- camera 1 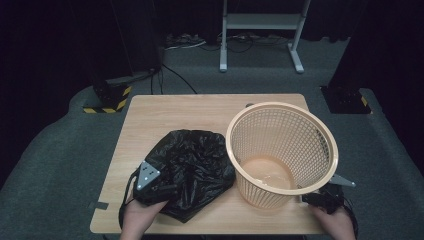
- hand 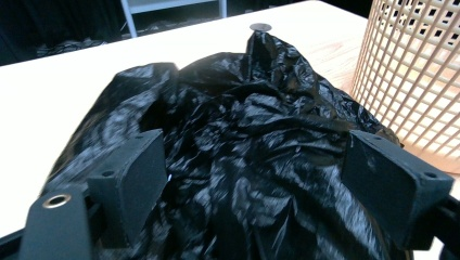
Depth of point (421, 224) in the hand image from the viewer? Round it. about 0.06 m
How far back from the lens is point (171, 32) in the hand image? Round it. about 0.49 m
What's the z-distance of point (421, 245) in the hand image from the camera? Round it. about 0.06 m
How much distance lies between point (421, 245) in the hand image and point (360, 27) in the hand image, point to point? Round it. about 0.56 m
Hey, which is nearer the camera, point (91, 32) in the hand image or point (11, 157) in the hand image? point (11, 157) in the hand image
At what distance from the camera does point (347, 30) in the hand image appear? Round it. about 0.49 m
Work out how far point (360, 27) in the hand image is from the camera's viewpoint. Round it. about 0.51 m
